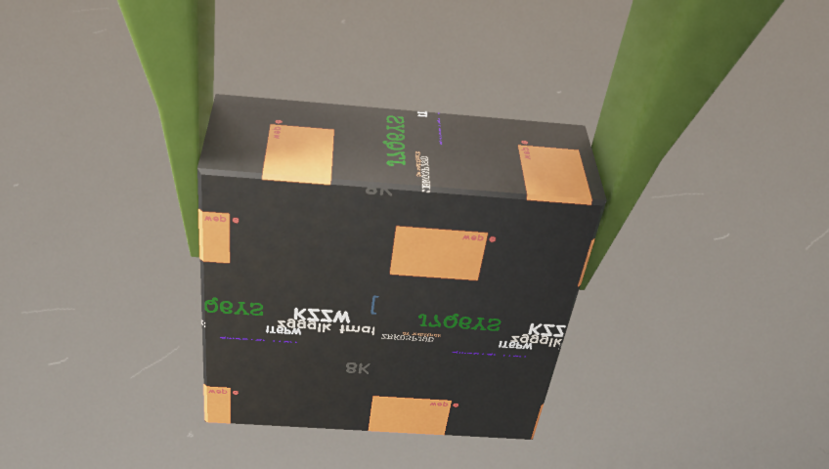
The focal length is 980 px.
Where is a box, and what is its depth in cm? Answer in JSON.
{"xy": [388, 265], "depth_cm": 20.0}
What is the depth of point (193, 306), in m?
0.539
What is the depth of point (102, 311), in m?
0.541
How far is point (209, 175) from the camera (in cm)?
18.5
